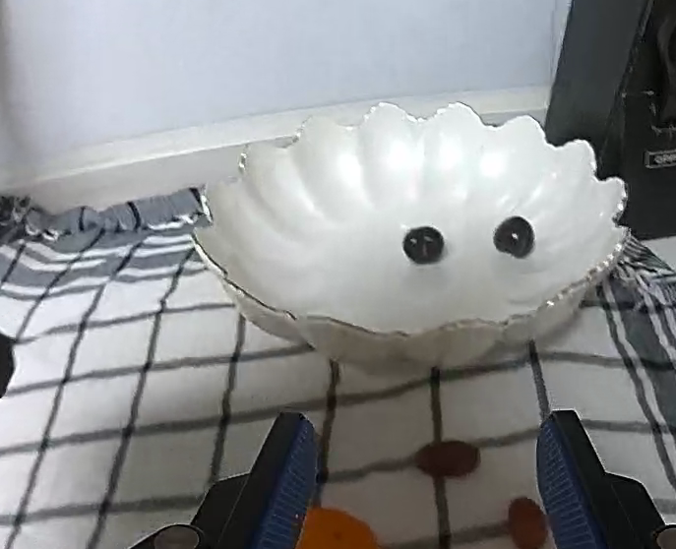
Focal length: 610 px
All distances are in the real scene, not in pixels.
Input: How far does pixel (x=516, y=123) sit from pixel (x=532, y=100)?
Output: 0.107m
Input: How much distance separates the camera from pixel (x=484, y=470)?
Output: 0.293m
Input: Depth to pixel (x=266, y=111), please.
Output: 0.554m
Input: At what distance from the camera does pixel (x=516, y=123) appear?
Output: 0.469m
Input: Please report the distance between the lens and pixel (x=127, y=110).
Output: 0.539m
